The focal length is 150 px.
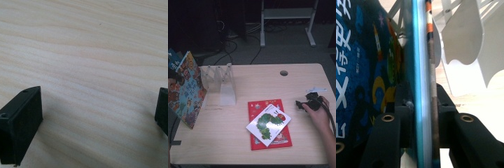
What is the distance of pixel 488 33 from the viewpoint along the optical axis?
0.319 m

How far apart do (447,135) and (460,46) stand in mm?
223

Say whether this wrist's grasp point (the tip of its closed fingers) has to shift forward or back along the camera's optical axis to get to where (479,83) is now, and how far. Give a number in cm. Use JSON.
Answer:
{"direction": "forward", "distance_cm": 24.7}

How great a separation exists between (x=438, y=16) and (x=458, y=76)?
13.8 cm

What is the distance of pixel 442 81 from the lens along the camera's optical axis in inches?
13.57

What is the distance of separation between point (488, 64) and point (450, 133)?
29.8cm

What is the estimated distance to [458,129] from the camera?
0.068 m

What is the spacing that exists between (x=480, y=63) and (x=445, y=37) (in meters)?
0.105

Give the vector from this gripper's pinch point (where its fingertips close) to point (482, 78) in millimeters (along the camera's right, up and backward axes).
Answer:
(145, 20, -251)

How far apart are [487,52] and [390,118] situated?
0.316 metres

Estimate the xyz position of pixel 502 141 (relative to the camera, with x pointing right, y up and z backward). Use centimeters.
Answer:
(17.8, -12.4, -34.8)

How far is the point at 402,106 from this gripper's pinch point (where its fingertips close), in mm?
36

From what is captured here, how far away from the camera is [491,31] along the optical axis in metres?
0.312

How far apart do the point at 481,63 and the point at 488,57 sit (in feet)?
0.083

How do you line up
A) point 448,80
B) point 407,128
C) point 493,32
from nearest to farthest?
point 407,128 < point 493,32 < point 448,80

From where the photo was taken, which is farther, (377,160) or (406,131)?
(406,131)

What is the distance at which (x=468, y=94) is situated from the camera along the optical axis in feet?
1.154

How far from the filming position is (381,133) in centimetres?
6.1

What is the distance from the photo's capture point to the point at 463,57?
27.4cm

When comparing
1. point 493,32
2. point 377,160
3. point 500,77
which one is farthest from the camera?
point 500,77

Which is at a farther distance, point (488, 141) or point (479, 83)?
point (479, 83)

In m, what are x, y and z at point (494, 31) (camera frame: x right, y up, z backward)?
(0.141, 0.100, -0.305)

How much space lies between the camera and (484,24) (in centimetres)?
32.4

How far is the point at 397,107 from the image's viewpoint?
0.079 meters

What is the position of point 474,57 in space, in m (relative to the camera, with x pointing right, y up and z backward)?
(0.081, 0.041, -0.240)

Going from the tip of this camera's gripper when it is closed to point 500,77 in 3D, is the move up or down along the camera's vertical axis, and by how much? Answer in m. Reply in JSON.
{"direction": "up", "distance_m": 0.023}

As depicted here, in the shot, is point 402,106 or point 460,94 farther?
point 460,94
